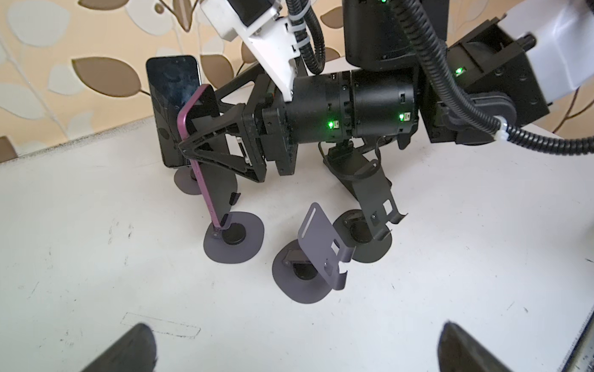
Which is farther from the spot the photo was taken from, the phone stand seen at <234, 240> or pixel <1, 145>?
Pixel <1, 145> is the more distant one.
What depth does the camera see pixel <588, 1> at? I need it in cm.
Depth: 16.9 centimeters.
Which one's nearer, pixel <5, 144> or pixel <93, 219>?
Pixel <93, 219>.
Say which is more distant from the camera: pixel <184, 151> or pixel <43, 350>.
Pixel <43, 350>, it's more distant.
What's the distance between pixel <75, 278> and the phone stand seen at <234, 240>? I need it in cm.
Around 19.7 centimeters, point to point.
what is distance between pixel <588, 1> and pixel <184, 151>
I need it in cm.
30.8 centimeters or so.
